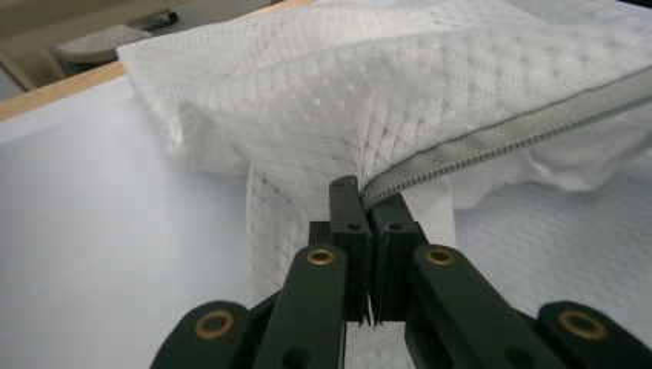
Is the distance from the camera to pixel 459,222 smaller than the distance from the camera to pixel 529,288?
no
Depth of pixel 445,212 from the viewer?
Estimated at 5.7 inches.
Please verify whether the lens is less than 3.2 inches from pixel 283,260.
no
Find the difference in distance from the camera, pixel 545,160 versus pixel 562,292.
Approximately 1.0 inches.
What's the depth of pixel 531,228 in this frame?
Roughly 6.4 inches from the viewpoint.
